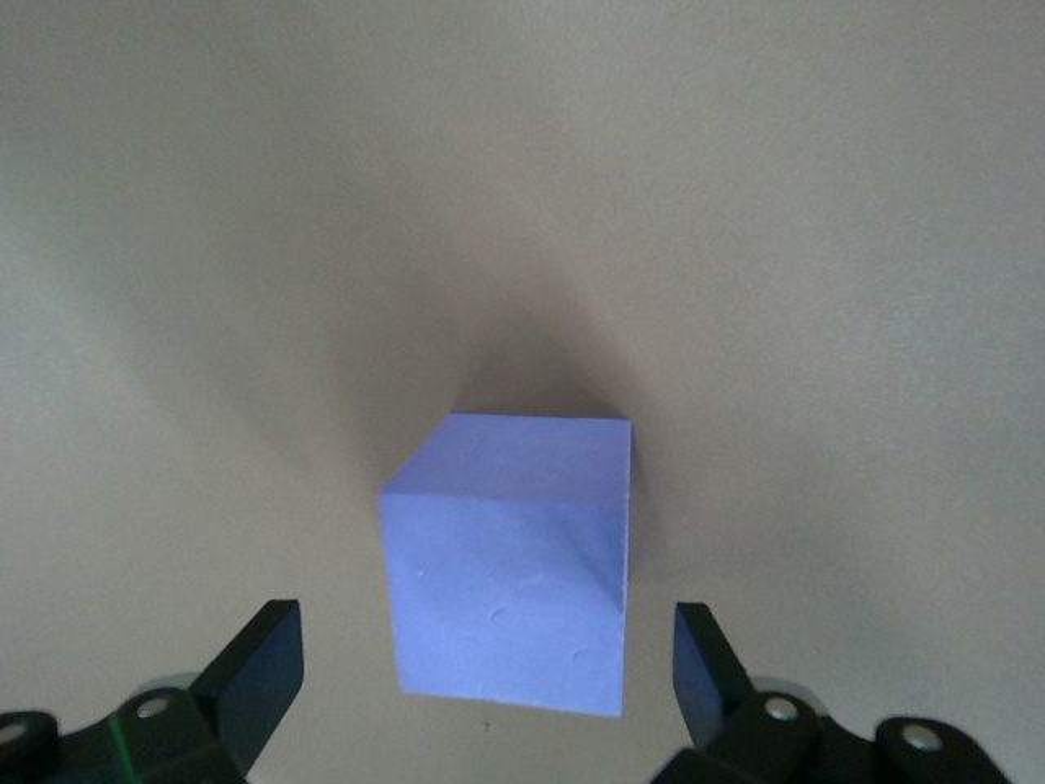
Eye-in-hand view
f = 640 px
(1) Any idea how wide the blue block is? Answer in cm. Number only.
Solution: 5.6
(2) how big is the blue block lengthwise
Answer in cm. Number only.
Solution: 8.0
